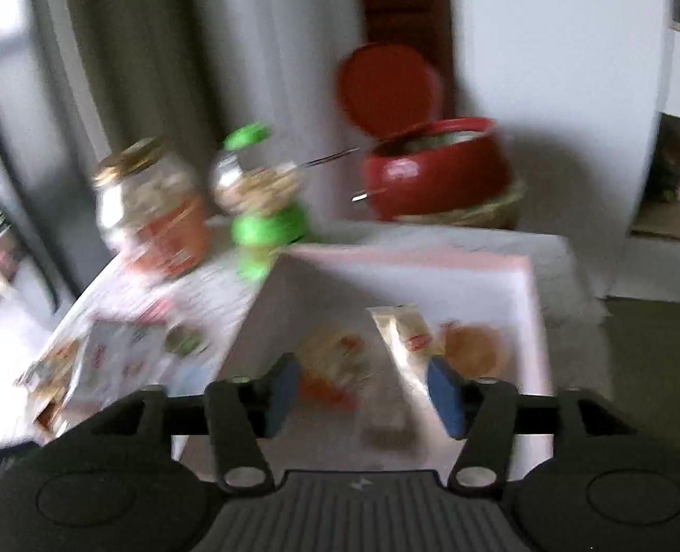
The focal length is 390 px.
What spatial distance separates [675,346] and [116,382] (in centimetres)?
125.5

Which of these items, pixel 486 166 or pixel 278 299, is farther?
pixel 486 166

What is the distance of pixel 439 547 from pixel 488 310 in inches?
11.09

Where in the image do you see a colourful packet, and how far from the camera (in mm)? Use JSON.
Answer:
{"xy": [334, 357], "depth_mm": 290}

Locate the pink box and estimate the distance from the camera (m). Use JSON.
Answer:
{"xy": [529, 294], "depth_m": 0.260}

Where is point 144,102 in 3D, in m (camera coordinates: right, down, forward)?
(-0.340, -0.296, 0.564)

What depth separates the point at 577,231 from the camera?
0.833 meters

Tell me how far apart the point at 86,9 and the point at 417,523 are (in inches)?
28.53

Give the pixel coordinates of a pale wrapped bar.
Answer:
(402, 341)

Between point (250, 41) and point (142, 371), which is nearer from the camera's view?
point (142, 371)

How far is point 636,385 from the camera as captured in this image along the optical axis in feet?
2.488

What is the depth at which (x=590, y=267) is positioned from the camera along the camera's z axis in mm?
885

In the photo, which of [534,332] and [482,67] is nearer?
[534,332]

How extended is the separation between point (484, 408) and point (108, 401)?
0.304 meters

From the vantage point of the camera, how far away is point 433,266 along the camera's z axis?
1.006ft

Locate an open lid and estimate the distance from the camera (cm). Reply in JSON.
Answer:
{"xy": [389, 89], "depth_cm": 66.1}

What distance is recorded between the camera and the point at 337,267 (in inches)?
12.46

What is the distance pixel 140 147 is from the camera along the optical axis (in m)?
0.376

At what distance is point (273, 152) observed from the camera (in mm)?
330

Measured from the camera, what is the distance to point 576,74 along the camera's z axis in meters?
0.597

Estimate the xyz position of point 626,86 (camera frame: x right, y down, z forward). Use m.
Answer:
(0.574, -0.385, 0.563)

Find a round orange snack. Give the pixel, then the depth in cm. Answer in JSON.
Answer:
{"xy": [476, 346], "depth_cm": 26.7}
